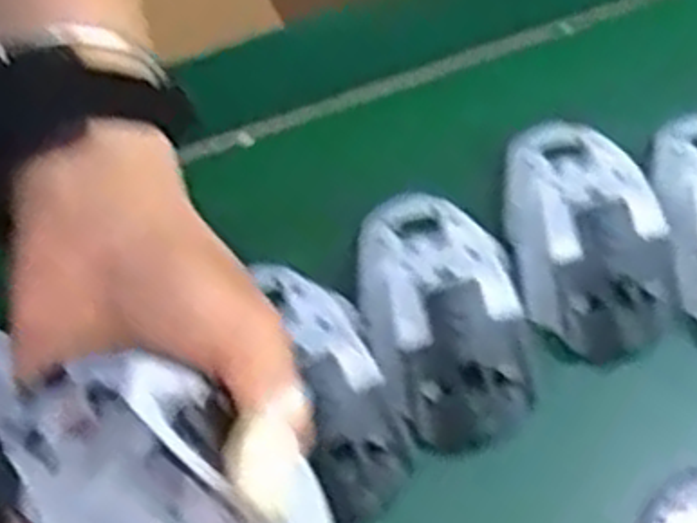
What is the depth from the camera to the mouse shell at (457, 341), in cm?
50.5
